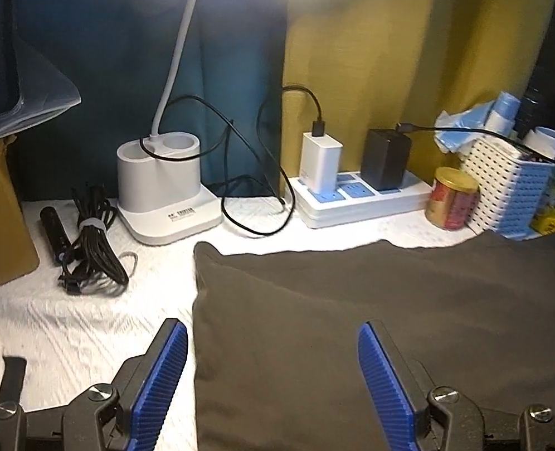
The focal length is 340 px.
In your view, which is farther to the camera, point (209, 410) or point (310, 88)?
point (310, 88)

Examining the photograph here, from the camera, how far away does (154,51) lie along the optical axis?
271 millimetres

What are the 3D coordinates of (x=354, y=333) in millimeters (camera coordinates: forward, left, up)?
(236, -56, -78)

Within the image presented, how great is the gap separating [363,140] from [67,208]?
0.351 metres

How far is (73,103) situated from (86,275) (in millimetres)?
139

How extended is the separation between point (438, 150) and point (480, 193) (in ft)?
0.263

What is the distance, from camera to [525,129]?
361mm

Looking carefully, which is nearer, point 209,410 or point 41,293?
point 209,410

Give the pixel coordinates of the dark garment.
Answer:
(416, 350)

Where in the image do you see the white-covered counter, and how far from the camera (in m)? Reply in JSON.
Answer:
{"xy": [81, 333], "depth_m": 0.212}

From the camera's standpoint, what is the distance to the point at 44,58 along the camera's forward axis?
20.5 cm

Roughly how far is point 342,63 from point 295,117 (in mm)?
78

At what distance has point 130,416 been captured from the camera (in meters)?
0.066

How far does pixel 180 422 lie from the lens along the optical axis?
0.573ft

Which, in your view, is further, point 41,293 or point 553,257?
point 553,257

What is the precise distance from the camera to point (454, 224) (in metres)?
0.377

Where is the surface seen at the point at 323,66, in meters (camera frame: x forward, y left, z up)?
(0.323, -0.047, 0.164)

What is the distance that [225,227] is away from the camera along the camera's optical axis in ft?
1.124

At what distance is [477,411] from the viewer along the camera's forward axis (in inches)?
2.50
